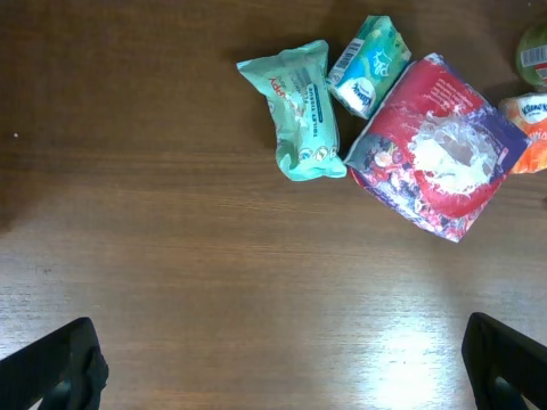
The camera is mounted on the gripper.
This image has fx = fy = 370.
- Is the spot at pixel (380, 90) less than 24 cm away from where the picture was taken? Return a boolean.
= False
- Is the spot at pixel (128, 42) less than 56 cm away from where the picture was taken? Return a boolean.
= True
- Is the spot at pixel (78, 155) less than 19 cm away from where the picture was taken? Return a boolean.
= False
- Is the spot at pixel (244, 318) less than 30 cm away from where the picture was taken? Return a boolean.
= False
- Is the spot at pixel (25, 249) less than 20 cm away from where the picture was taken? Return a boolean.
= False
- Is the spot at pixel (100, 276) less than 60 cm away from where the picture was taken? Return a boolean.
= True
